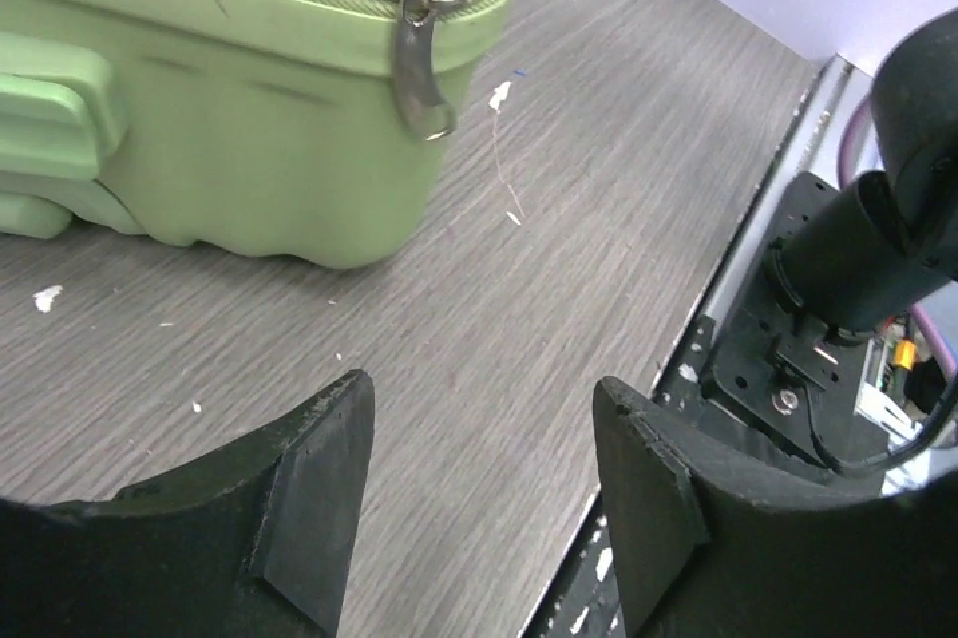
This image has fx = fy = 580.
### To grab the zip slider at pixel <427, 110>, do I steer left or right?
left

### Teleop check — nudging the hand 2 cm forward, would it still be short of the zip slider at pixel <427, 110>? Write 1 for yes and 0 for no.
1

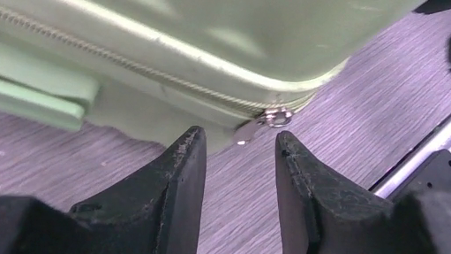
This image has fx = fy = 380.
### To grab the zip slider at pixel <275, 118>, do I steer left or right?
right

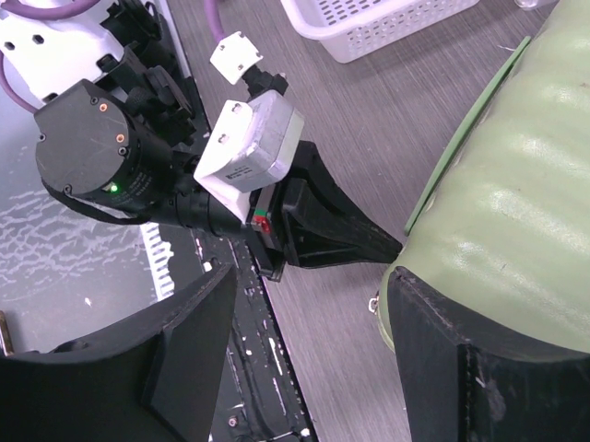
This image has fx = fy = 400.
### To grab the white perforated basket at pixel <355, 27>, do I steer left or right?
right

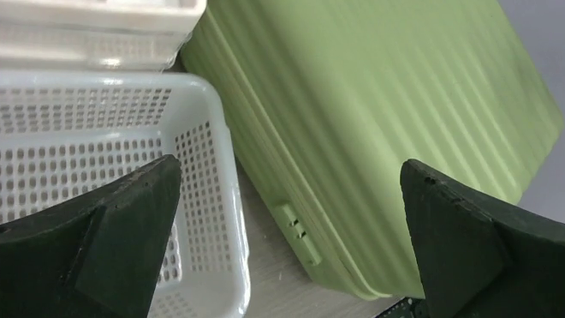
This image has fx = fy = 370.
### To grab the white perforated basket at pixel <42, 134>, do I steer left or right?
left

